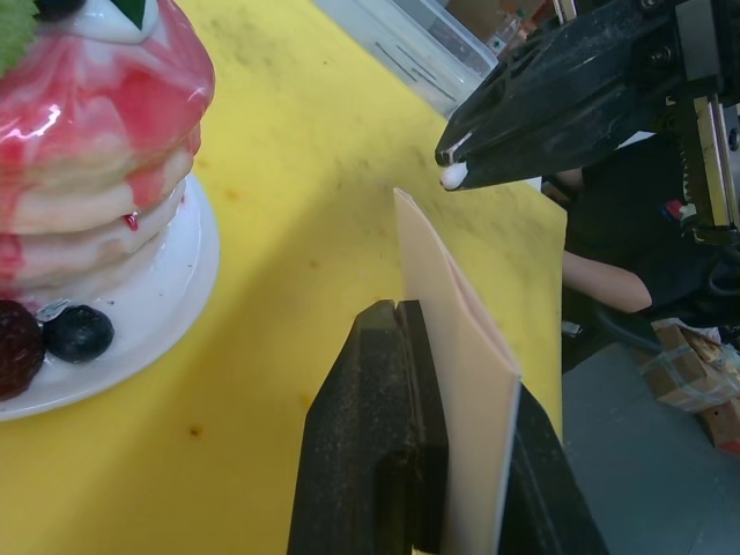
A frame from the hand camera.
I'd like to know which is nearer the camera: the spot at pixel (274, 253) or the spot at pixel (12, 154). The spot at pixel (12, 154).
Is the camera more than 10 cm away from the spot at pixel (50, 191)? No.
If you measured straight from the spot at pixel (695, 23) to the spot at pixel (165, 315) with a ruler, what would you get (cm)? 15 cm.
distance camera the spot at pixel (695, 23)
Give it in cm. 11 cm.
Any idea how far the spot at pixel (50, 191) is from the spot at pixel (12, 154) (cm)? 1 cm.
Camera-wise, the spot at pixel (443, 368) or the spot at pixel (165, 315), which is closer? The spot at pixel (443, 368).
